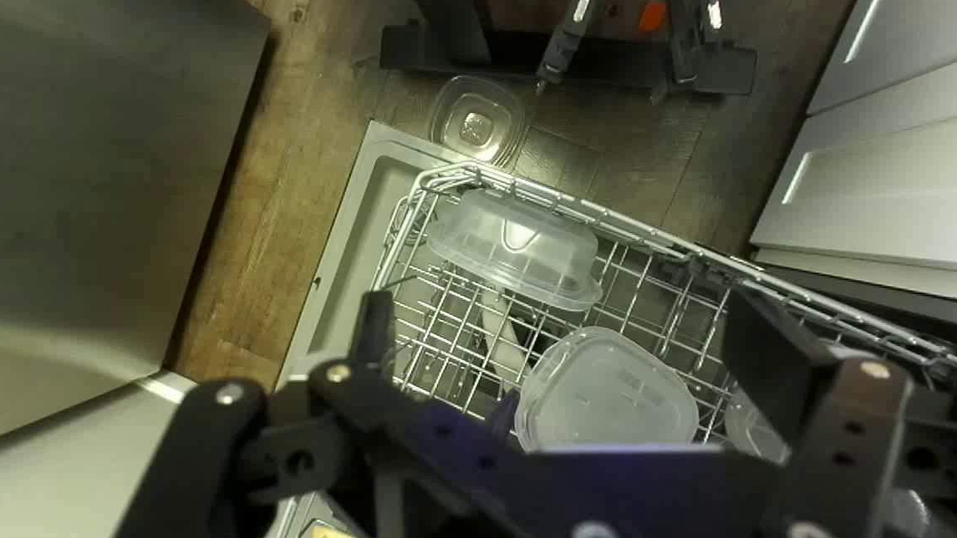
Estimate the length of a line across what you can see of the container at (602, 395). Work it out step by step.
Actual size: about 15.4 cm
Opposite edges: (520, 391), (683, 382)
Size in pixels = sqrt((683 - 520)^2 + (391 - 382)^2) = 163 px
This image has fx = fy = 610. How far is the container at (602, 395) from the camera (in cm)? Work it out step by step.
Depth = focal length * actual size / size in pixels = 610 * 15.4 / 163 = 57.6 cm
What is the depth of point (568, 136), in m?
1.144
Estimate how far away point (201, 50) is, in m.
1.002
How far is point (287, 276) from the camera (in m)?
1.307
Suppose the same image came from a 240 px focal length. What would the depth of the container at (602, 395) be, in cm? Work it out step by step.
Depth = focal length * actual size / size in pixels = 240 * 15.4 / 163 = 22.7 cm
